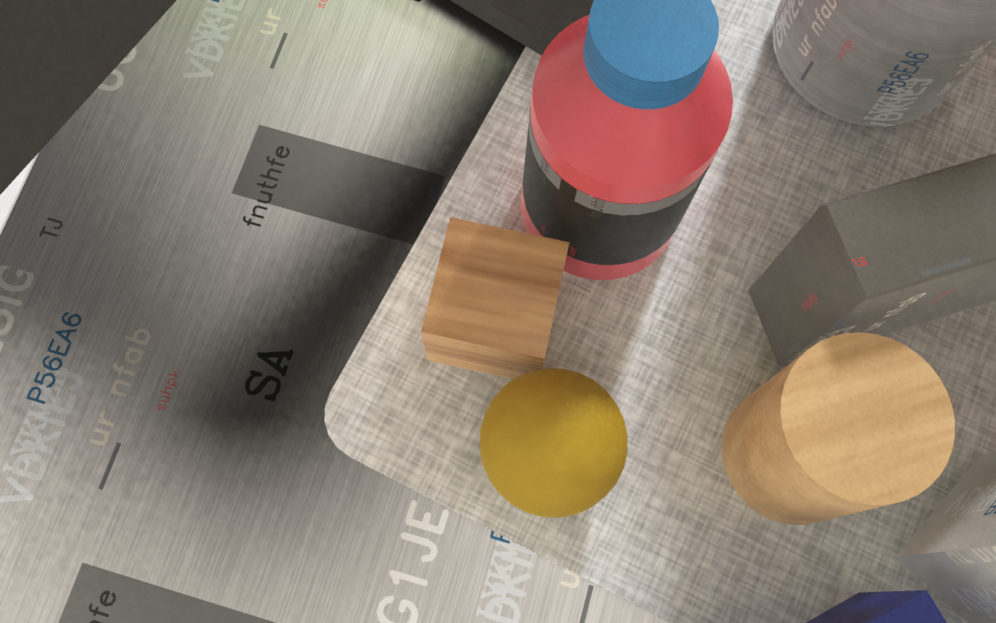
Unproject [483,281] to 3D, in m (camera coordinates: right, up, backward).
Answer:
(-0.004, 0.009, -0.282)

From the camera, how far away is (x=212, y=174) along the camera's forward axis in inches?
12.98

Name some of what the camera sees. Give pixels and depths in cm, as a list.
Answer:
- ball [553, 442]: 26.1 cm
- cylinder [839, 431]: 24.3 cm

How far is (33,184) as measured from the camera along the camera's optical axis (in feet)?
1.074

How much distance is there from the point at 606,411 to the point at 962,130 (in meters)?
0.173

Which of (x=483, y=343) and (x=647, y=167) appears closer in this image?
(x=647, y=167)

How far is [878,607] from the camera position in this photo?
0.842 feet

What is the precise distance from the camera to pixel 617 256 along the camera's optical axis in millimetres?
298

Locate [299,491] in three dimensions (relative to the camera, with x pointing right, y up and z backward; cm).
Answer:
(-6.1, -5.5, -30.0)

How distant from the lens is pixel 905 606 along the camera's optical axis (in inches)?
9.67

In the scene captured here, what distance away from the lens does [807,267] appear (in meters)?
0.269

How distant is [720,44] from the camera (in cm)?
34.5

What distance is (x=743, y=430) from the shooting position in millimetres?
280

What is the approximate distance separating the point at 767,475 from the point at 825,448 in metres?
0.028

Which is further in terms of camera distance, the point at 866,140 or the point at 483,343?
the point at 866,140

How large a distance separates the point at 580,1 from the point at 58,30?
188 millimetres

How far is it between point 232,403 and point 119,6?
0.438 ft

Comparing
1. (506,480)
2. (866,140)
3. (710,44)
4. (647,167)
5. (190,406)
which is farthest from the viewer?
(866,140)
